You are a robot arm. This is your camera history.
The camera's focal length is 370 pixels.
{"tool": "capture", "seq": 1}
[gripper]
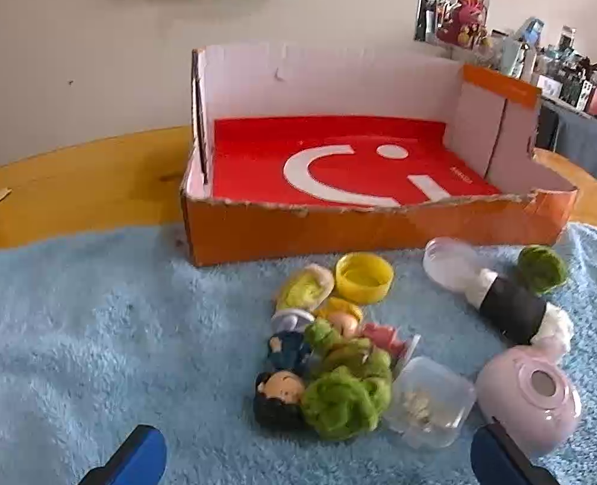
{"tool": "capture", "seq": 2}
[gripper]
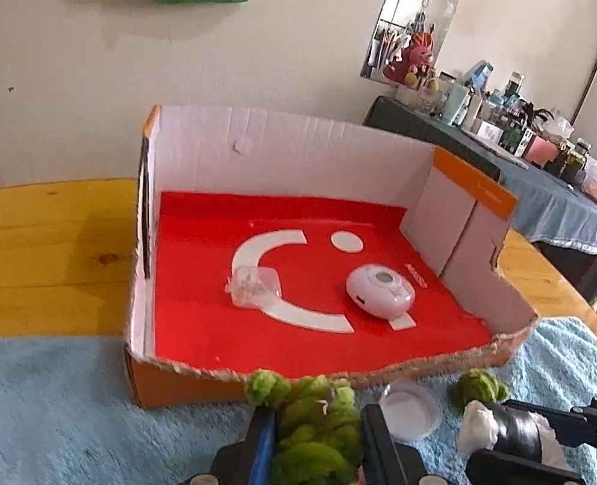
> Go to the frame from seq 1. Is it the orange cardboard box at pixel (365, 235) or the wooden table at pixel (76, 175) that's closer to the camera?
The orange cardboard box
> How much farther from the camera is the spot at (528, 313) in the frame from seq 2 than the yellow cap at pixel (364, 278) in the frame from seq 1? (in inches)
1.4 inches
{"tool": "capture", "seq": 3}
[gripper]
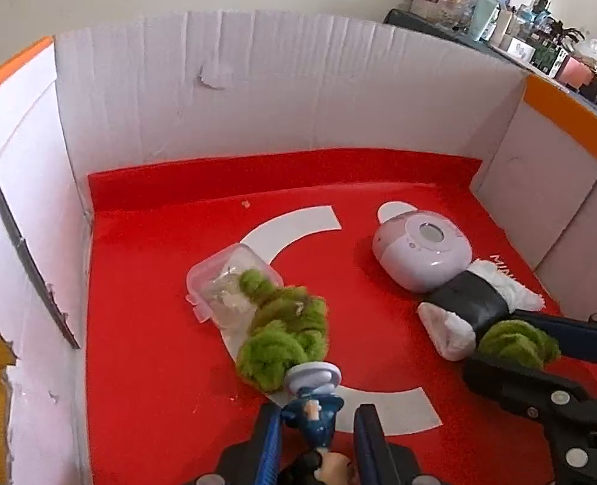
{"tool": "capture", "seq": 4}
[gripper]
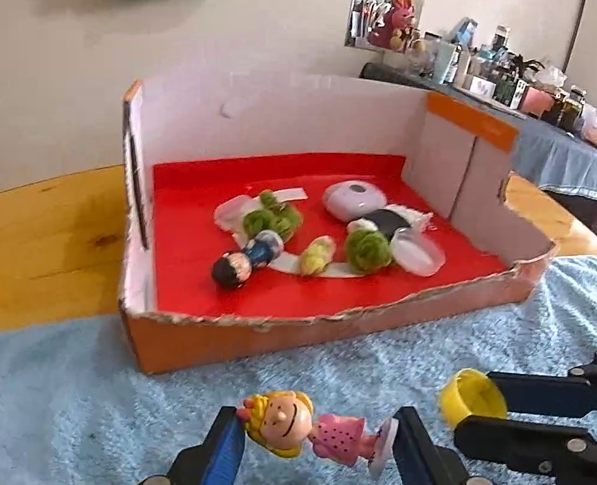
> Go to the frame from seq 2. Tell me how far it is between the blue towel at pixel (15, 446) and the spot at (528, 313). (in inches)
13.9 inches
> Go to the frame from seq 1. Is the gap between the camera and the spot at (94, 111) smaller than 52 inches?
Yes
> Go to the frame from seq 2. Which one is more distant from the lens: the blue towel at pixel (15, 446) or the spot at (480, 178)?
The spot at (480, 178)
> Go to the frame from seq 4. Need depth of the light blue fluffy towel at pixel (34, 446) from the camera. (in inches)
4.8 inches
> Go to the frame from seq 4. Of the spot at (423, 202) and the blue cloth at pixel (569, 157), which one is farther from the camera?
The blue cloth at pixel (569, 157)
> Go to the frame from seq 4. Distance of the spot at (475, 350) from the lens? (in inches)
8.0 inches
